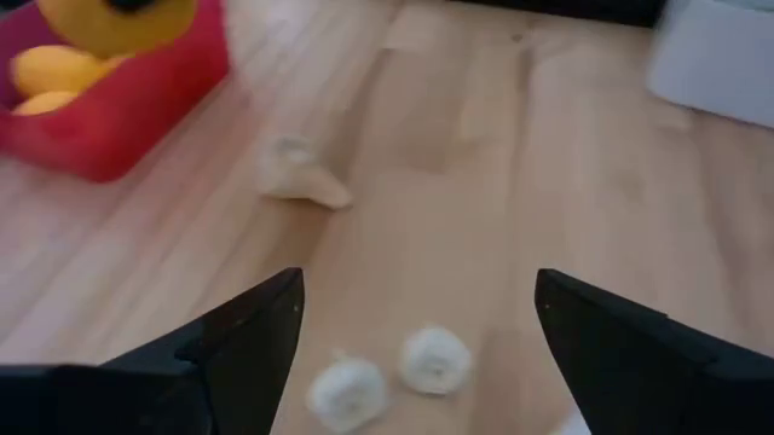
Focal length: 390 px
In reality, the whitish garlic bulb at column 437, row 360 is 3.5 centimeters wide.
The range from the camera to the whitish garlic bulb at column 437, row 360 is 19.6 centimeters.
